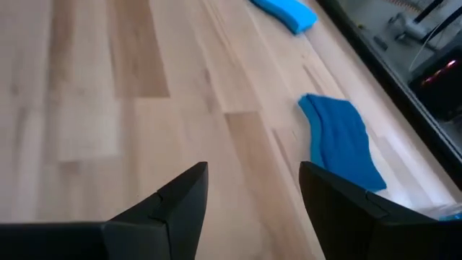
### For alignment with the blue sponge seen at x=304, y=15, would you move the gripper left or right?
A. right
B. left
A.

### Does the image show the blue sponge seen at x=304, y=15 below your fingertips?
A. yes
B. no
B.

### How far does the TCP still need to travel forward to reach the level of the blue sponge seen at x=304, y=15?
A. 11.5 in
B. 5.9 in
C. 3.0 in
A.

